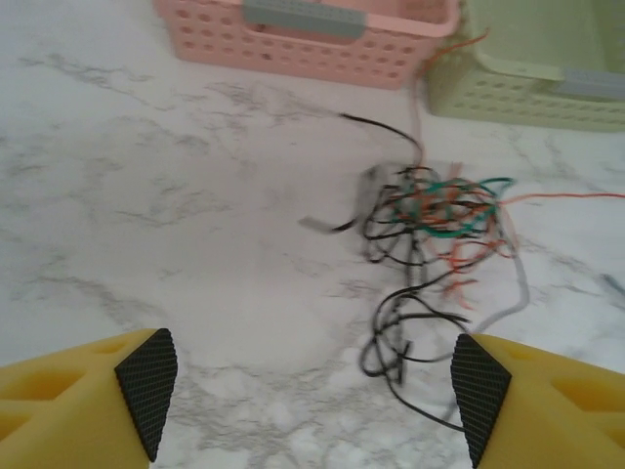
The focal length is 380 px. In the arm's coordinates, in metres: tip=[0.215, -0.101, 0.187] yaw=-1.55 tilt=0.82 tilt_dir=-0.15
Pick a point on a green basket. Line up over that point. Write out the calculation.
Green basket: at (548, 67)
Spot straight below the gripper: (270, 349)
Gap right in the image ≈ 0.173 m
Gap up in the image ≈ 0.184 m
Image right, in the arm's axes = (cos(yaw), sin(yaw)) = (cos(-1.55), sin(-1.55)) = (0.021, -1.000)
Image up, in the arm's axes = (-sin(yaw), cos(yaw)) = (1.000, 0.021)
Move = gap right × image right + gap up × image up = 0.173 × (0.021, -1.000) + 0.184 × (1.000, 0.021) = (0.188, -0.169) m
Goal = tip + move = (0.215, -0.101) + (0.188, -0.169) = (0.403, -0.270) m
Length of the move = √(0.188² + (-0.169)²) = 0.253 m
Lined up to begin with (within 0.02 m)? 0.253 ≥ 0.02, so no
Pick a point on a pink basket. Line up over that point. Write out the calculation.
Pink basket: at (369, 44)
Spot straight below the gripper: (270, 349)
Gap right in the image ≈ 0.057 m
Gap up in the image ≈ 0.210 m
Image right, in the arm's axes = (cos(yaw), sin(yaw)) = (cos(-1.55), sin(-1.55)) = (0.021, -1.000)
Image up, in the arm's axes = (-sin(yaw), cos(yaw)) = (1.000, 0.021)
Move = gap right × image right + gap up × image up = 0.057 × (0.021, -1.000) + 0.210 × (1.000, 0.021) = (0.211, -0.053) m
Goal = tip + move = (0.215, -0.101) + (0.211, -0.053) = (0.426, -0.154) m
Length of the move = √(0.211² + (-0.053)²) = 0.218 m
Lined up to begin with (within 0.02 m)? 0.218 ≥ 0.02, so no
